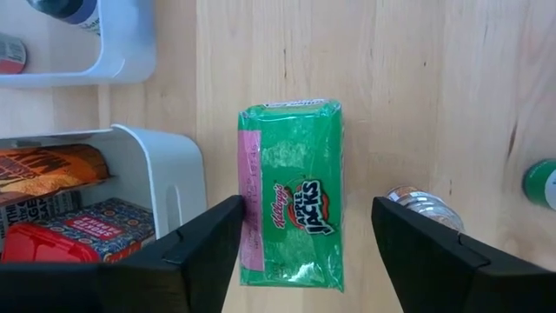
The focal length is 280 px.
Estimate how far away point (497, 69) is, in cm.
19.4
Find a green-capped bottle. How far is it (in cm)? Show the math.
Pixel: (539, 177)
Edge pixels: (539, 163), (539, 204)
Size in the image = 204 - 163 = 41 px
Actual size ≈ 2.8 cm
Distance from the camera = focal length · actual size / size in the image = 280 · 2.8 / 41 = 19.1 cm
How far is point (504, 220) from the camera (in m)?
0.203
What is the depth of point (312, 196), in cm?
9.7
